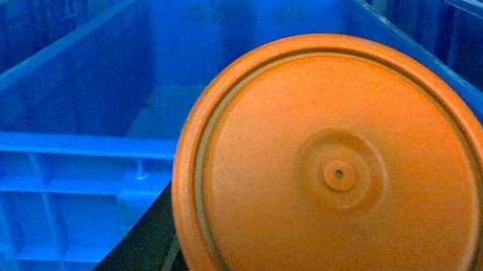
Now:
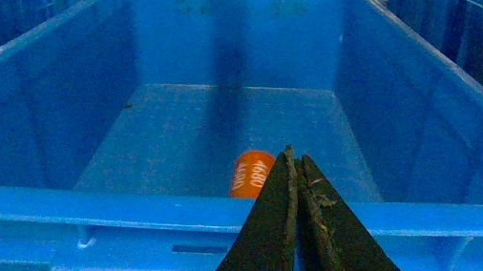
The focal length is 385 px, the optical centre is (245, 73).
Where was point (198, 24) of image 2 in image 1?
[210, 30]
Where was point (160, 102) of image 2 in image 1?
[176, 101]
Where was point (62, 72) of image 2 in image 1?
[96, 69]
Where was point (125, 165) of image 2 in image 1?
hidden
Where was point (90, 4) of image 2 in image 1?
[117, 11]
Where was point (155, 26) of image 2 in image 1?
[171, 32]
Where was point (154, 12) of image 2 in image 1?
[170, 20]
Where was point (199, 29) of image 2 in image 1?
[211, 34]
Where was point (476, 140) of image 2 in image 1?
hidden
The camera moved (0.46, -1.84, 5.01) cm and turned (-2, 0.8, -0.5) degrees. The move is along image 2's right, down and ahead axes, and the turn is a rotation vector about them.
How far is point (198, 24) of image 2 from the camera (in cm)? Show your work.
In image 1: (210, 30)
Lens distortion: small
With the camera's turn undone = (210, 30) rotated by (2, -0.8, 0.5) degrees = (205, 16)
Disparity in y = 16 − 24 = -8 px, too small to triangulate
Estimated depth ≈ 53.1 cm
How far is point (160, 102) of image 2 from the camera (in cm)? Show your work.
In image 1: (176, 101)
Lens distortion: small
With the camera's turn undone = (176, 101) rotated by (2, -0.8, 0.5) degrees = (170, 87)
Disparity in y = 87 − 102 = -15 px
Pixels from centre = 87 − 73 = 14 px
Depth = (focal length × move down − pixels from centre × move ahead) / disparity = (385 × (-1.84) − 14 × 5.01) / (-15) = (-708.4 − 70.14) / (-15) = -778.54 / (-15) = 51.9 cm
